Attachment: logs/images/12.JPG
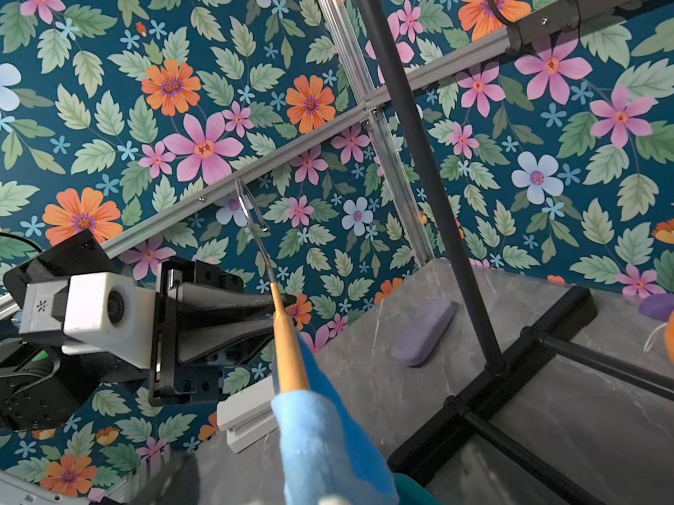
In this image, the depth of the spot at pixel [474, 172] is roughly 73.8 cm.
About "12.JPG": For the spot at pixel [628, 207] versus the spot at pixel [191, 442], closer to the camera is the spot at pixel [628, 207].
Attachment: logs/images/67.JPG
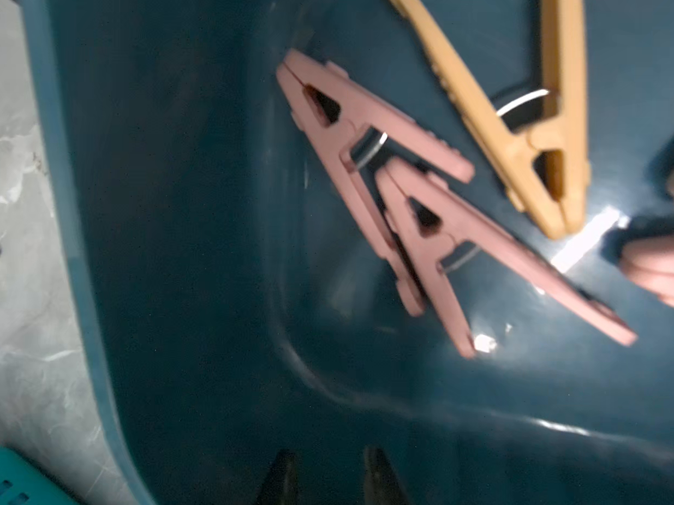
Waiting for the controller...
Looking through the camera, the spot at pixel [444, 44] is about 9.3 cm away.
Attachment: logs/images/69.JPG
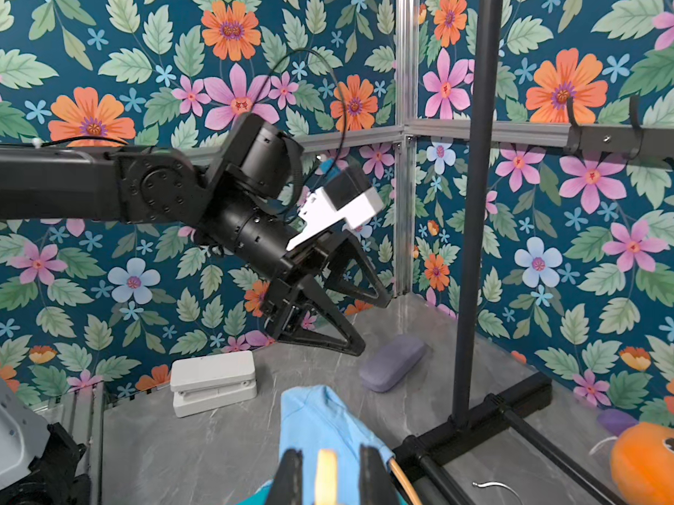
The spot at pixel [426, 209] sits 89.9 cm from the camera.
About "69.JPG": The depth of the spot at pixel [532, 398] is 59.5 cm.
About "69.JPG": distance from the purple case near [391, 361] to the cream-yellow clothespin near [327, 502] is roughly 64.0 cm
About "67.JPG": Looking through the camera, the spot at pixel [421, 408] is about 12.7 cm away.
